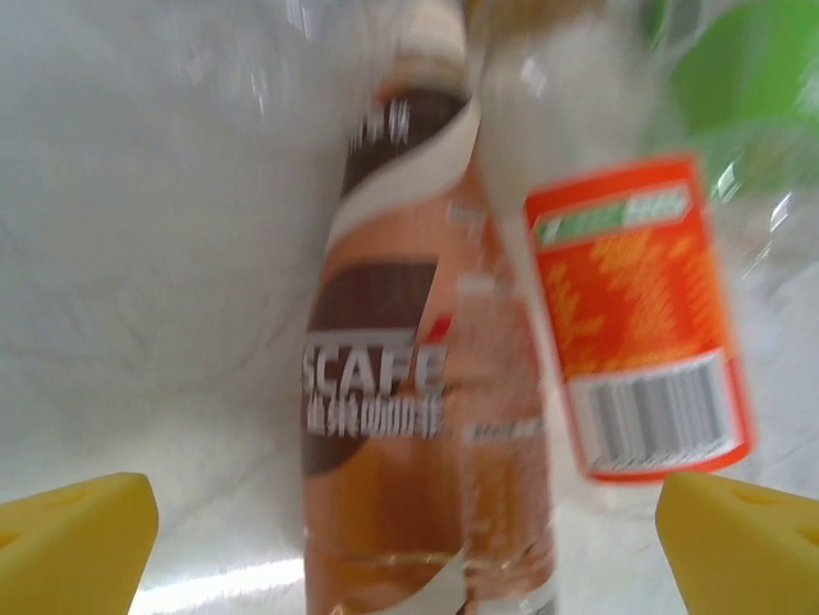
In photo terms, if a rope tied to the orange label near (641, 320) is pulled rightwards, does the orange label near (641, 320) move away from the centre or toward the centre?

away from the centre

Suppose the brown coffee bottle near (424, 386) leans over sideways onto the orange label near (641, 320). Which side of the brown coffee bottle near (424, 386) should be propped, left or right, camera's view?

right

